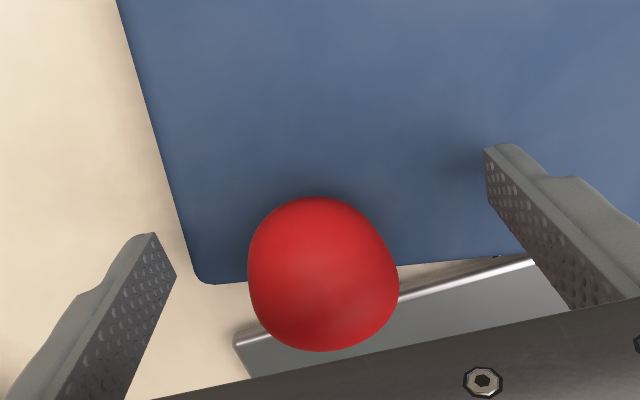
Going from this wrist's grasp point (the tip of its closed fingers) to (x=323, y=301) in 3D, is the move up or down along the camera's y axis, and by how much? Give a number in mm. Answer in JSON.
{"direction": "down", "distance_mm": 24}

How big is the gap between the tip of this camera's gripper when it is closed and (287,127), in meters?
0.03

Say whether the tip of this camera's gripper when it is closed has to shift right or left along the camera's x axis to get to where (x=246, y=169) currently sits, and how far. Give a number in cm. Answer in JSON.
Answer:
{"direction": "left", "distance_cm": 2.6}

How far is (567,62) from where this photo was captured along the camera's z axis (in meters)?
0.14

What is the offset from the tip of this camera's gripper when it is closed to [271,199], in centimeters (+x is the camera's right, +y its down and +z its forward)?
(-1.8, -0.6, 1.3)

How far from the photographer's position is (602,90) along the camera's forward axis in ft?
0.49

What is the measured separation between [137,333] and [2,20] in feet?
0.39

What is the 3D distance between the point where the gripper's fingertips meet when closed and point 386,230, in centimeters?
3.3

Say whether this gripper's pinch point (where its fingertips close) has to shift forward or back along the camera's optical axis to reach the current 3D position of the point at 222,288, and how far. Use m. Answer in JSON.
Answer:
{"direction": "forward", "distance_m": 0.058}

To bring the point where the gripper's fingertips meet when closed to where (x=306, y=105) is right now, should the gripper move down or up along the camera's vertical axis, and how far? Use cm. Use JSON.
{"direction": "up", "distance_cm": 3.7}

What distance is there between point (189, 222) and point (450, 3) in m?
0.12

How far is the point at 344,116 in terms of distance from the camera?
0.15 metres

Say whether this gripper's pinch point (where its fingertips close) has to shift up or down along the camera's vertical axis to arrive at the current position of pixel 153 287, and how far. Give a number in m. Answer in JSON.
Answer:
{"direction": "down", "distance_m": 0.022}

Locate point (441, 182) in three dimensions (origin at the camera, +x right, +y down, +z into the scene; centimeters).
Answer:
(4.4, -0.6, 16.4)

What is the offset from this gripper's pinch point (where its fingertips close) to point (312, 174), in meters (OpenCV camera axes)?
(-0.003, -0.015, 0.008)

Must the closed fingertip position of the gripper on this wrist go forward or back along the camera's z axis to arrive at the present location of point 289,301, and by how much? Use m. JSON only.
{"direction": "back", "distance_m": 0.021}

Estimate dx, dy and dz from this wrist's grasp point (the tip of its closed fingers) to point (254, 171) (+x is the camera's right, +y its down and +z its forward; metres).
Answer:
(-0.023, -0.016, 0.007)

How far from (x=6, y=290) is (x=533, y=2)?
24.3cm

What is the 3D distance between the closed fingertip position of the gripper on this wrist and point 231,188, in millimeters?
35

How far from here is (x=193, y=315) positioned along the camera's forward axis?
21.8cm
